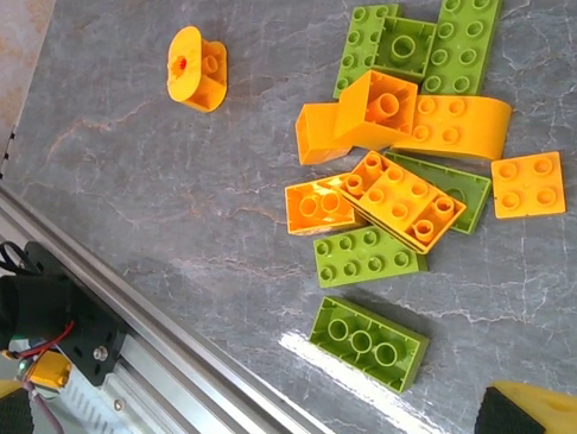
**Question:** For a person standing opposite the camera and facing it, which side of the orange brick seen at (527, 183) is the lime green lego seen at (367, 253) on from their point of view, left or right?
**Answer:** Right.

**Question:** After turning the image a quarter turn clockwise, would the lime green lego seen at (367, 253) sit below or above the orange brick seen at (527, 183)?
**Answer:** Above.

